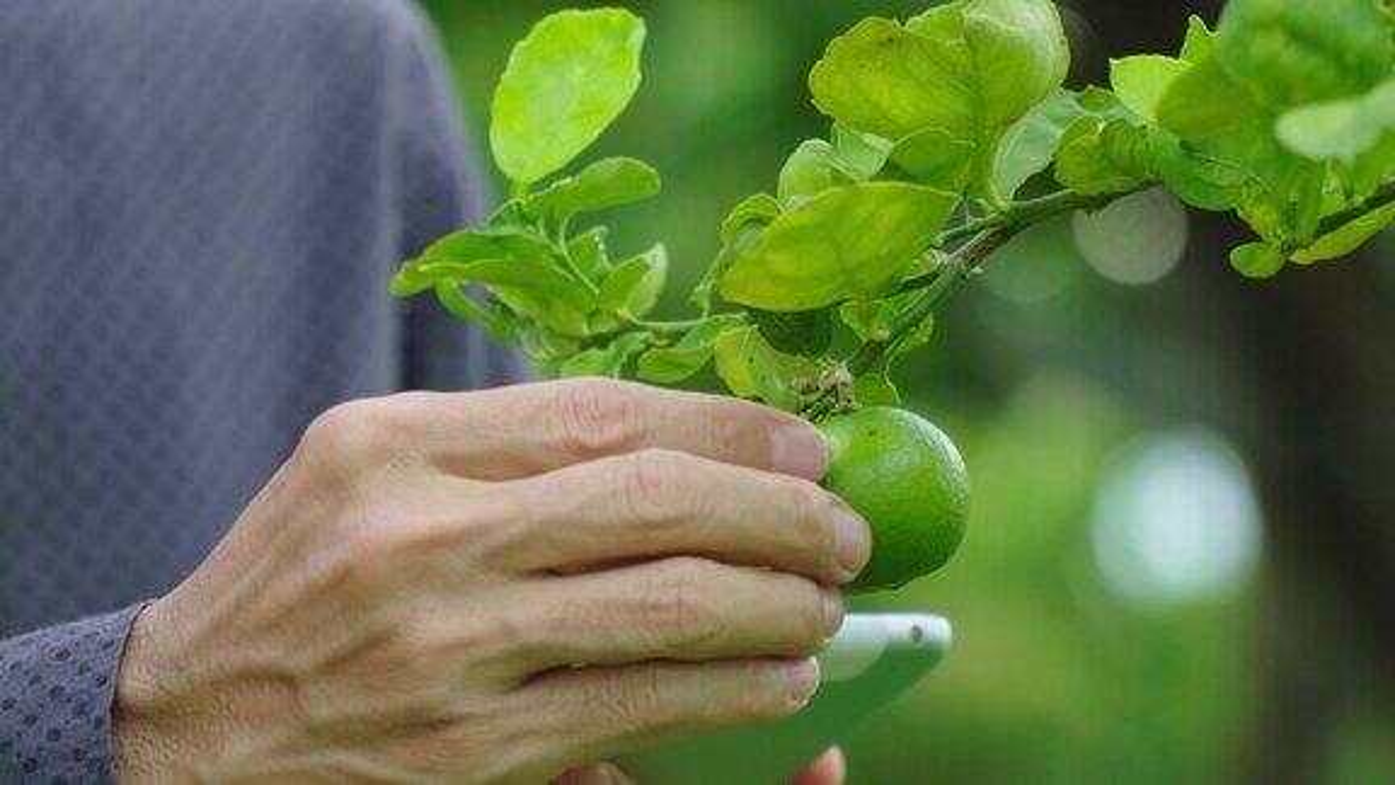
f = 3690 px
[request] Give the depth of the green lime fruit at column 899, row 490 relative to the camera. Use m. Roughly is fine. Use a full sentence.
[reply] In camera coordinates, the green lime fruit at column 899, row 490 has a depth of 0.79 meters.
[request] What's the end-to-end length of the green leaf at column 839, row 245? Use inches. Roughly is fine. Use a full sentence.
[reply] At full length, the green leaf at column 839, row 245 measures close to 2 inches.
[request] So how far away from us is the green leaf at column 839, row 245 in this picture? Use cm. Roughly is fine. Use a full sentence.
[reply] The green leaf at column 839, row 245 has a depth from the camera of 72 centimeters.
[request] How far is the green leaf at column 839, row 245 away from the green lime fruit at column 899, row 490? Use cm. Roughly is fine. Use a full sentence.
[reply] The green leaf at column 839, row 245 and the green lime fruit at column 899, row 490 sit about 8 centimeters from each other.
